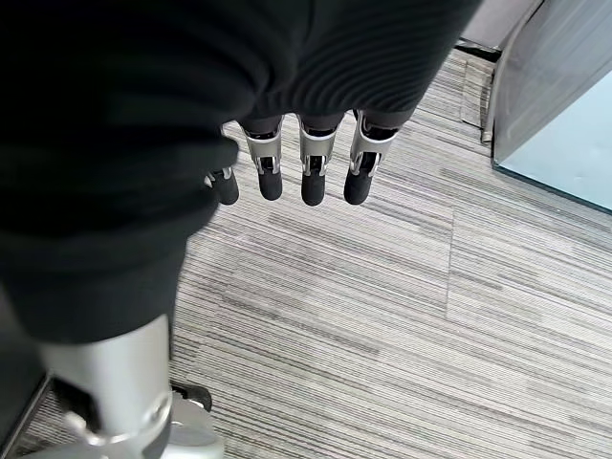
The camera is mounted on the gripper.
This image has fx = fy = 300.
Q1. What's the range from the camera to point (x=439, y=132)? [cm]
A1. ~86.0 centimetres.

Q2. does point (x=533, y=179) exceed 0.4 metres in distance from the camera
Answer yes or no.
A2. Yes.

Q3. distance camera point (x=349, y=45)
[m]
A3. ~0.066 metres.

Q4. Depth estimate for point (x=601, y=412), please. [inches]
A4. ~23.1 inches.

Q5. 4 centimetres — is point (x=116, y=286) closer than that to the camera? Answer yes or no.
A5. No.

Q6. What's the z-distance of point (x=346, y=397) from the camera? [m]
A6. ~0.540 metres.

